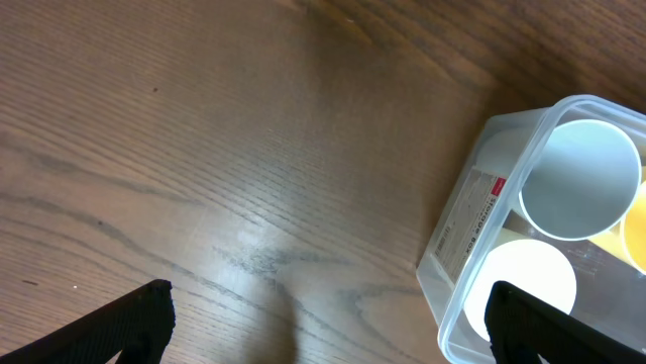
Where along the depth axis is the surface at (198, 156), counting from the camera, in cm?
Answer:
Its depth is about 28.2 centimeters.
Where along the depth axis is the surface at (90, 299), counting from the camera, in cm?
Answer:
Its depth is about 30.5 centimeters.
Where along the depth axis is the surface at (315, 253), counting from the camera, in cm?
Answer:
Its depth is about 30.1 centimeters.
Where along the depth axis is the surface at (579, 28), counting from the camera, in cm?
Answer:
Its depth is about 26.8 centimeters.
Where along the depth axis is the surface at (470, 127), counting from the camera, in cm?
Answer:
Its depth is about 28.2 centimeters.
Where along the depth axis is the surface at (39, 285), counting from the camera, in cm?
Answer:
Its depth is about 30.1 centimeters.
